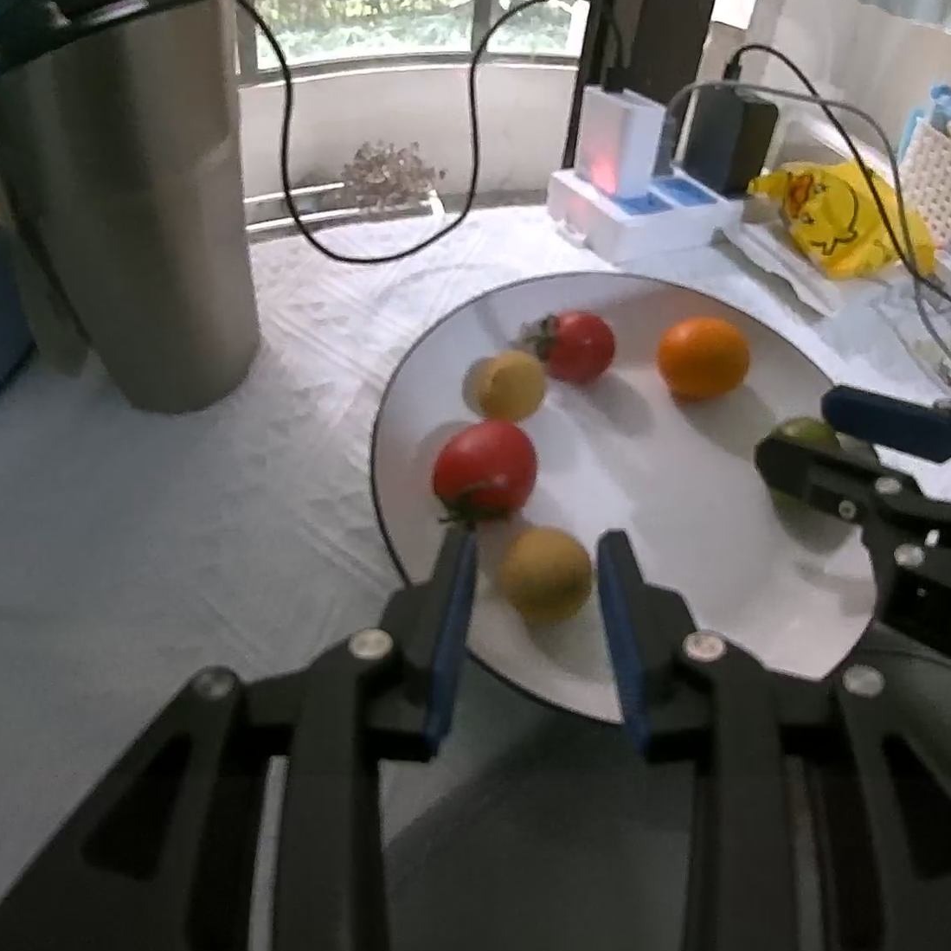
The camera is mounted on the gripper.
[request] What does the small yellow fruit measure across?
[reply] 2.5cm
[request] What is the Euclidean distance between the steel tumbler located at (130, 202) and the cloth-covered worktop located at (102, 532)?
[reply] 11.2cm
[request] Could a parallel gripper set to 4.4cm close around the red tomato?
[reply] yes
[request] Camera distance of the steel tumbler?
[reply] 11.3cm
